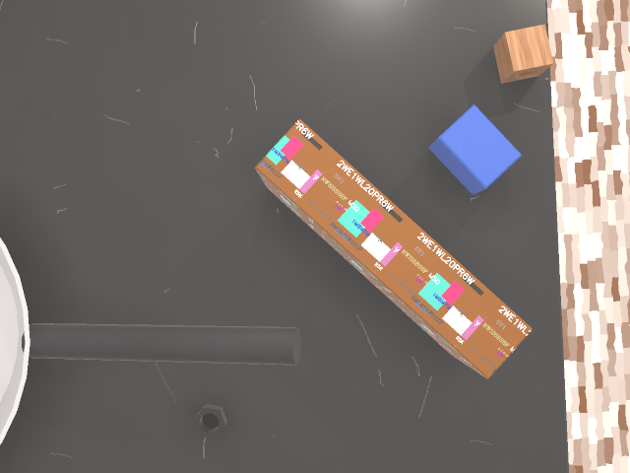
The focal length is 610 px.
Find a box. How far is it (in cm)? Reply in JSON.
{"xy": [391, 250], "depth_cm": 32.7}
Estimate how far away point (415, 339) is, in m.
0.418
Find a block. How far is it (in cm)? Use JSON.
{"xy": [523, 53], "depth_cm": 40.0}
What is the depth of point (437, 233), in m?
0.422
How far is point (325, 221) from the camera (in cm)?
32.8
